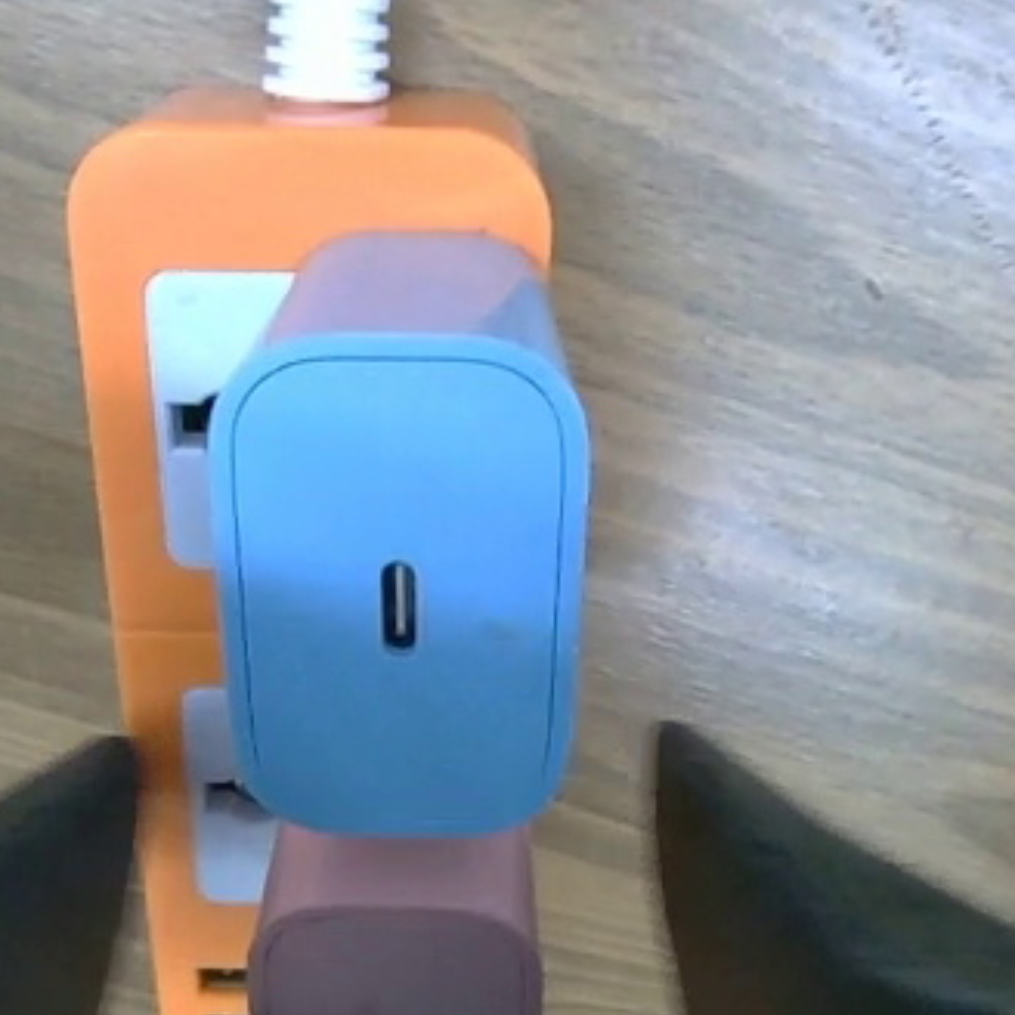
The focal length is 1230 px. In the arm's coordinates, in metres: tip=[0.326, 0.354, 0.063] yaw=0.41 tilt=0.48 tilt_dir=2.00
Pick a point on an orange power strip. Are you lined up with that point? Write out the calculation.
Orange power strip: at (233, 181)
Going straight down, the gripper lands at: (393, 758)
Error right in the image ≈ -0.013 m
Error up in the image ≈ 0.067 m
Image right, in the arm's axes = (cos(yaw), sin(yaw)) = (cos(0.41), sin(0.41)) = (0.917, 0.399)
Image up, in the arm's axes = (-sin(yaw), cos(yaw)) = (-0.399, 0.917)
Move = error right * image right + error up * image up = -0.013 * (0.917, 0.399) + 0.067 * (-0.399, 0.917) = (-0.039, 0.056) m
Target = tip + move = (0.326, 0.354) + (-0.039, 0.056) = (0.287, 0.410) m
Distance to move = sqrt((-0.039)^2 + 0.056^2) = 0.068 m
Lined up (within 0.02 m)? 0.068 >= 0.02, so no
